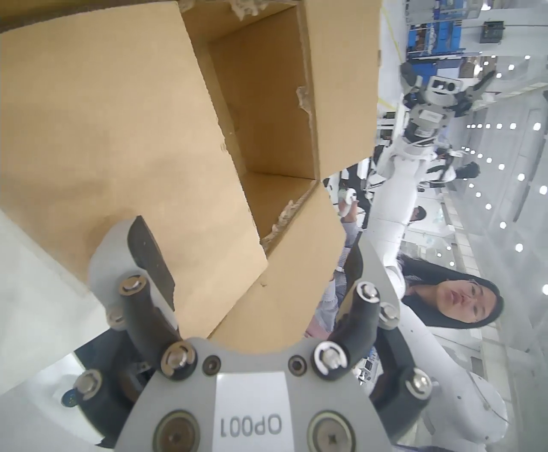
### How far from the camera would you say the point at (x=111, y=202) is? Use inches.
Around 4.2 in.

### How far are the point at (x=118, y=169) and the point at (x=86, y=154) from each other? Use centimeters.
Around 1.5 cm.

